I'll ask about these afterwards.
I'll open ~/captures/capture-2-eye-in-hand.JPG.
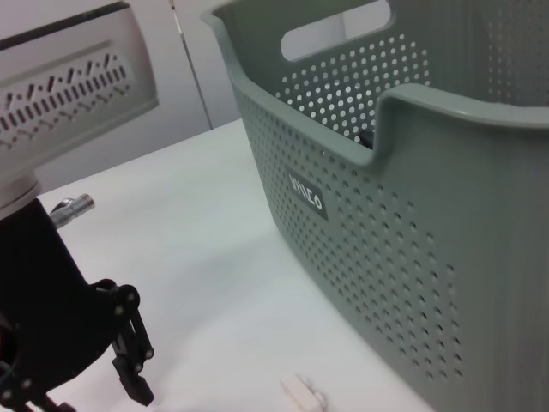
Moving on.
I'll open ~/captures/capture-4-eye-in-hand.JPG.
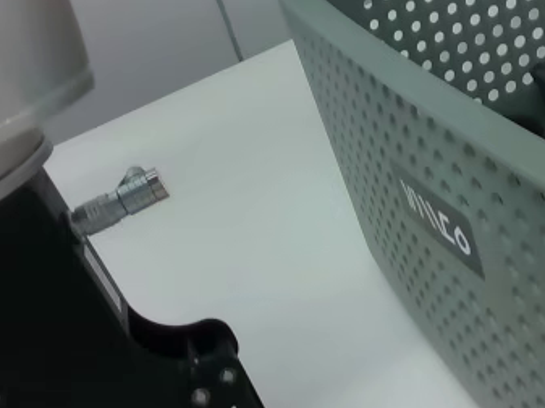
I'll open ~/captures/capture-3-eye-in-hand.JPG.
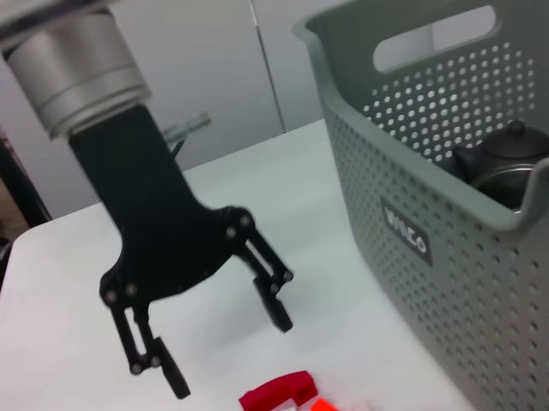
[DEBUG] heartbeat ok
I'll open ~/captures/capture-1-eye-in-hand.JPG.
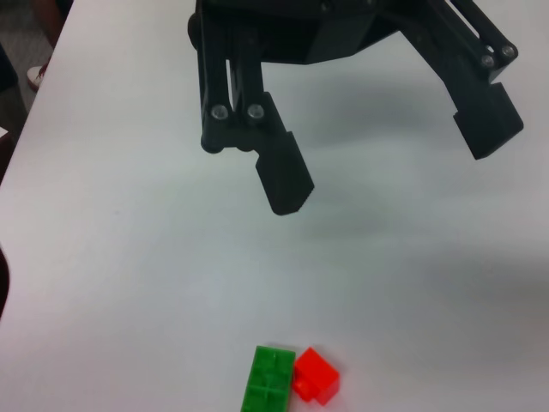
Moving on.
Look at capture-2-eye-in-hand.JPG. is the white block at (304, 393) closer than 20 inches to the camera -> yes
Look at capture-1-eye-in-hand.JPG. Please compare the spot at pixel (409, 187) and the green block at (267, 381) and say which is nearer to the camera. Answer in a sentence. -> The green block at (267, 381) is in front.
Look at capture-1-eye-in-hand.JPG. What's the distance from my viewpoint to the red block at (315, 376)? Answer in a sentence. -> The camera is 7.8 inches from the red block at (315, 376).
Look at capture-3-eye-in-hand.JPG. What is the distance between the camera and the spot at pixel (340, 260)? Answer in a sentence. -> I'd say 17.7 inches.
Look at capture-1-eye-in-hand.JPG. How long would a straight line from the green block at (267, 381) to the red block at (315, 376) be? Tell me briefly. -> Roughly 0.7 inches in a straight line.
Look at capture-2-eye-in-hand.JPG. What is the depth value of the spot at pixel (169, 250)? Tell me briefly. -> Roughly 19.5 inches from the viewpoint.
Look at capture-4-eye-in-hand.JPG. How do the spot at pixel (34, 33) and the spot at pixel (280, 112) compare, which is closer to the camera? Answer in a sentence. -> The spot at pixel (34, 33) is nearer the lens.
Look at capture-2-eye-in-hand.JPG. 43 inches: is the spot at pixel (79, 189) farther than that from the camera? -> no
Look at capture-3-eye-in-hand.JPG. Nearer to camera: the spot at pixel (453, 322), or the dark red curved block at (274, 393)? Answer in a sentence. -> The spot at pixel (453, 322) is closer.
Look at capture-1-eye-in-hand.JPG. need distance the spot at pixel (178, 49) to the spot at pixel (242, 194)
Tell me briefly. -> About 5.9 inches apart.
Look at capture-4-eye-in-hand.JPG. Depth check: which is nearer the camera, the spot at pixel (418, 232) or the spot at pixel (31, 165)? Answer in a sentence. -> The spot at pixel (31, 165) is closest.
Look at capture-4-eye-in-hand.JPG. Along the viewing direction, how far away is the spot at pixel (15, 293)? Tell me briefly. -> Maybe 9.9 inches.
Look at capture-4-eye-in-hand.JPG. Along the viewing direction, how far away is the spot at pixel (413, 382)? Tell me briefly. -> 15.3 inches.
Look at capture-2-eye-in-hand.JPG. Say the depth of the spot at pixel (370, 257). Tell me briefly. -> Around 10.5 inches.
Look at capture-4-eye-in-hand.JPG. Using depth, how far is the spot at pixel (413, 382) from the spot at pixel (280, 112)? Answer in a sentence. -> I'd say 10.9 inches.
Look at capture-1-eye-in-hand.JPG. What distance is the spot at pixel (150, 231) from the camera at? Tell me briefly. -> 10.4 inches, roughly.
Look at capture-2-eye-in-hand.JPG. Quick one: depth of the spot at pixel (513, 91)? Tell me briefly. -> 18.4 inches.
